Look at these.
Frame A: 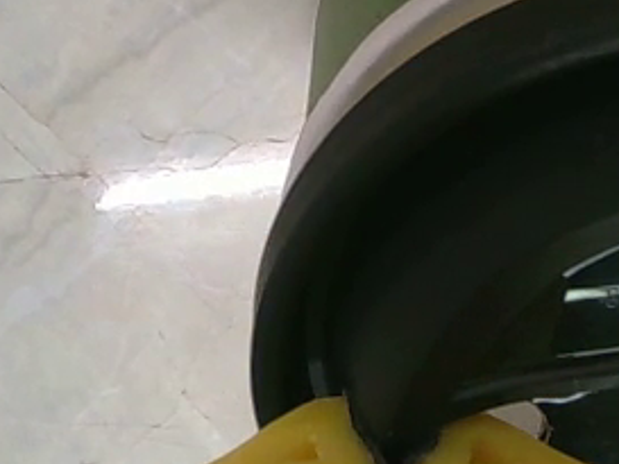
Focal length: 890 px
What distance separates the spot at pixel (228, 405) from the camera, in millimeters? About 277 millimetres
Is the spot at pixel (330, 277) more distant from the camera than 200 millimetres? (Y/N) N
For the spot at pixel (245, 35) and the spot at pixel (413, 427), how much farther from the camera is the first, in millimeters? About 135 millimetres
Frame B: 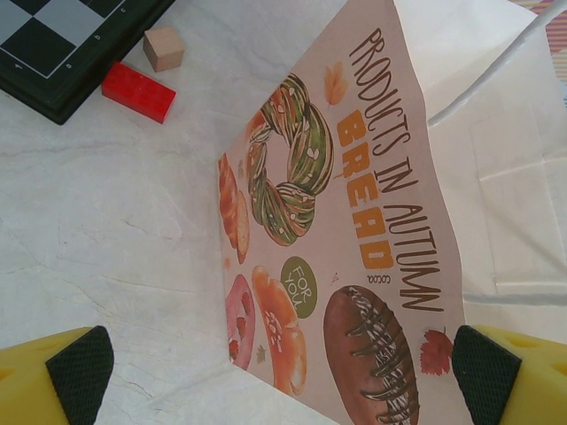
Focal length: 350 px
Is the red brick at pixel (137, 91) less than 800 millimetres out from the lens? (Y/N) Y
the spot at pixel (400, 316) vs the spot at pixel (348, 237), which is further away The spot at pixel (348, 237)
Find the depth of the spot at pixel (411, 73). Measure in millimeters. About 137 millimetres
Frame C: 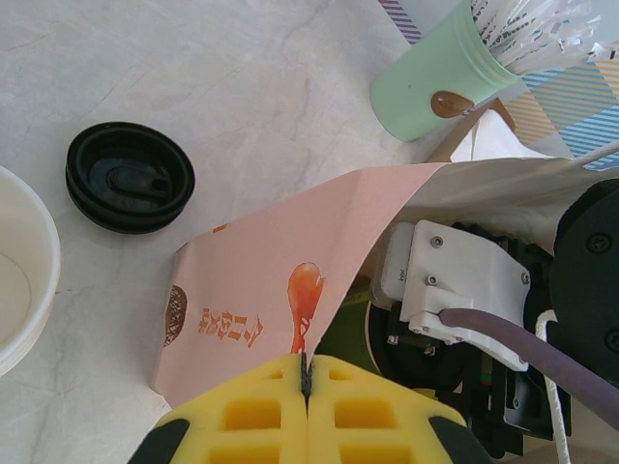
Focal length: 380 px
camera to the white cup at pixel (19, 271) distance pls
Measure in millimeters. About 219 millimetres
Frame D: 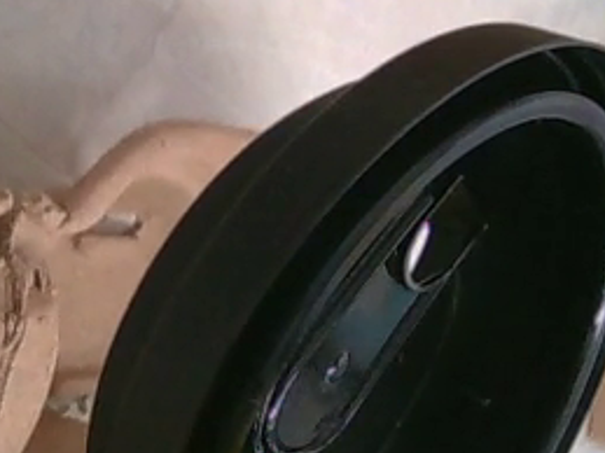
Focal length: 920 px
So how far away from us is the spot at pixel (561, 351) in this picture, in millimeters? About 133 millimetres
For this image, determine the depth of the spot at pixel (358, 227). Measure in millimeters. About 74 millimetres
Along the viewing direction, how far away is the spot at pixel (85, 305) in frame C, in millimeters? About 276 millimetres
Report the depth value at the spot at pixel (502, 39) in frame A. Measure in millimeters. About 76 millimetres
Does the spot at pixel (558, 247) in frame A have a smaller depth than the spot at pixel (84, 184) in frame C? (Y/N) Y
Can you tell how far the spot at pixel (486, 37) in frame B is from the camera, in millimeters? About 190 millimetres
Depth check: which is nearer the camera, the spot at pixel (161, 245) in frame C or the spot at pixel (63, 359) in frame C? The spot at pixel (63, 359) in frame C
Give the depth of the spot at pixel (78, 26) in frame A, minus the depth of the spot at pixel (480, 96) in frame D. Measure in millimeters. 131 millimetres
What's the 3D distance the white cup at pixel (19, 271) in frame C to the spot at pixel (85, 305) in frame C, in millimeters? About 65 millimetres
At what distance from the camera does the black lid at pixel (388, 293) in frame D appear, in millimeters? About 116 millimetres
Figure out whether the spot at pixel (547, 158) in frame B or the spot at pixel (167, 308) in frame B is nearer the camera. The spot at pixel (547, 158) in frame B
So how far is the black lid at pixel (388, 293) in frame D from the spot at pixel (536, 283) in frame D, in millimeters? About 25 millimetres
